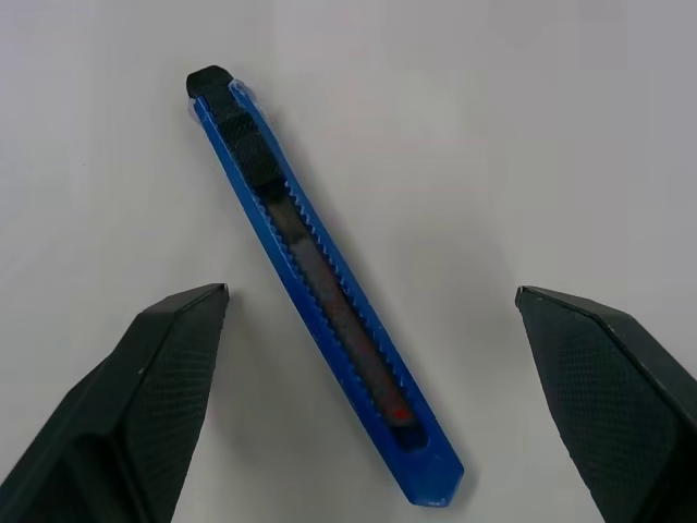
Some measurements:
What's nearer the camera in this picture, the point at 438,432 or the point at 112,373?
The point at 112,373
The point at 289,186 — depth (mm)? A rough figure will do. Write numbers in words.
One hundred nine millimetres
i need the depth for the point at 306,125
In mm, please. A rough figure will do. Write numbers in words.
One hundred nineteen millimetres
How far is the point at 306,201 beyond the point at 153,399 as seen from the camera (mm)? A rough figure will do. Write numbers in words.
Forty-five millimetres
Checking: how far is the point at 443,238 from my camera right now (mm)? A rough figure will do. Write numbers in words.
One hundred fifteen millimetres
